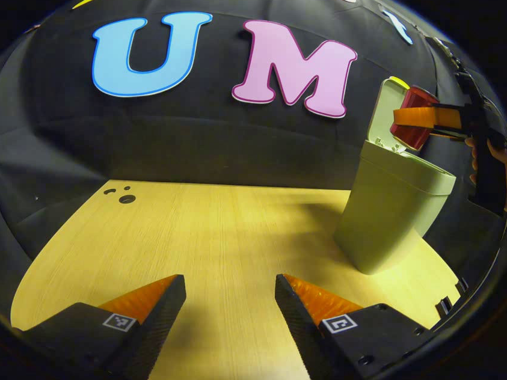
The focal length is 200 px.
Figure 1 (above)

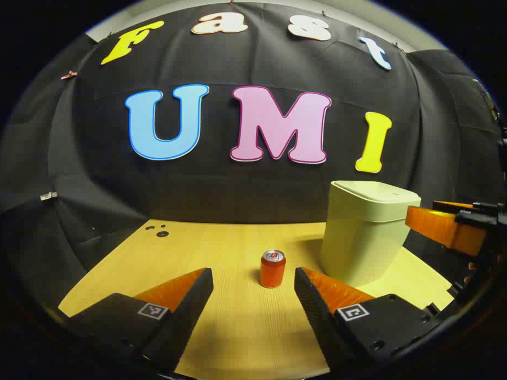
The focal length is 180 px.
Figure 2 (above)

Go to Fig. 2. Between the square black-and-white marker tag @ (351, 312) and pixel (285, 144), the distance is 63 cm.
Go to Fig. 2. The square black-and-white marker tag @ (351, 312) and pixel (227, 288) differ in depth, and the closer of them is the square black-and-white marker tag @ (351, 312).
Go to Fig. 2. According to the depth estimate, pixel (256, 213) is 75 cm from the camera.
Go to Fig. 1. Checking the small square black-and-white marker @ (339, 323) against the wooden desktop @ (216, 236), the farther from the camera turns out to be the wooden desktop.
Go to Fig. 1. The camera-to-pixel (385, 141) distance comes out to 40 cm.
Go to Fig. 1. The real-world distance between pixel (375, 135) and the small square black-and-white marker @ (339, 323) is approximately 46 cm.
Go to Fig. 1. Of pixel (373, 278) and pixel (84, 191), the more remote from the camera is pixel (84, 191).
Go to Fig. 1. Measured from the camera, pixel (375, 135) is 39 cm away.
